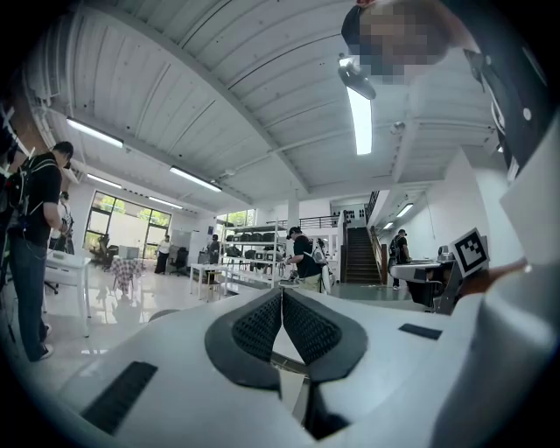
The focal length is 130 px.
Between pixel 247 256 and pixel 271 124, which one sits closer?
pixel 271 124

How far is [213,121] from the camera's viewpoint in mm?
1470

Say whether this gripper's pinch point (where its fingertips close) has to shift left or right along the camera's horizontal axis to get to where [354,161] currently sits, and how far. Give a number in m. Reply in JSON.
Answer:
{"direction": "right", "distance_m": 1.385}

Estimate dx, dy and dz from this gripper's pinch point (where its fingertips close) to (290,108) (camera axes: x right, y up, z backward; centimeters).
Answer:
(11.1, 148.1, -121.0)

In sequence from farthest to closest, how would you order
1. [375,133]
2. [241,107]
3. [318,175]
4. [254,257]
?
[254,257] → [318,175] → [375,133] → [241,107]

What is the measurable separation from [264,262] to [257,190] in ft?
6.349

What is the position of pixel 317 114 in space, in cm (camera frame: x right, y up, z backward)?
(46.9, 139.8, -136.8)

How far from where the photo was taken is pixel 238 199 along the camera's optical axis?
3685 millimetres

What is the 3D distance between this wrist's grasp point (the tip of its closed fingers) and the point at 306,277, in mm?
1801

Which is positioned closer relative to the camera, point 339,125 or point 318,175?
point 339,125

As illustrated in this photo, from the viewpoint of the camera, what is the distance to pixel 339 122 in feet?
4.697

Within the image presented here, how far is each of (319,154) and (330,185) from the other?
41.07 inches

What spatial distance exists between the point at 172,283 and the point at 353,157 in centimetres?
545.0

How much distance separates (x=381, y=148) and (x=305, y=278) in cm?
243.5

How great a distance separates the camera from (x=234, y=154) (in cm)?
216.9

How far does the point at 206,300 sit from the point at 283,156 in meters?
3.293

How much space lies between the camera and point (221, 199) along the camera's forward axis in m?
4.081

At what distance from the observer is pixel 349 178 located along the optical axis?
2.685m

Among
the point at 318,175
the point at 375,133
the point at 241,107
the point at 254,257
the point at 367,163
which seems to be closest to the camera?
the point at 241,107

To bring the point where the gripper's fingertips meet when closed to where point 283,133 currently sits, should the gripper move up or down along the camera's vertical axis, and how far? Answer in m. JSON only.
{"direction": "up", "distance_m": 1.383}

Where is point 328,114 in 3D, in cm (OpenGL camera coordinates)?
(61.4, 139.8, -134.4)

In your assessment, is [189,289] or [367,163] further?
[189,289]

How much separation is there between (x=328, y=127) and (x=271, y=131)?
81.5cm

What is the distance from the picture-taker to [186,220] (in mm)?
4629

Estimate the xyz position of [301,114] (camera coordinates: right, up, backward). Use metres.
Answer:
(0.269, 1.402, -1.394)

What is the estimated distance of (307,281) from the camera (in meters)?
1.726

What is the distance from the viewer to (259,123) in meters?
1.547
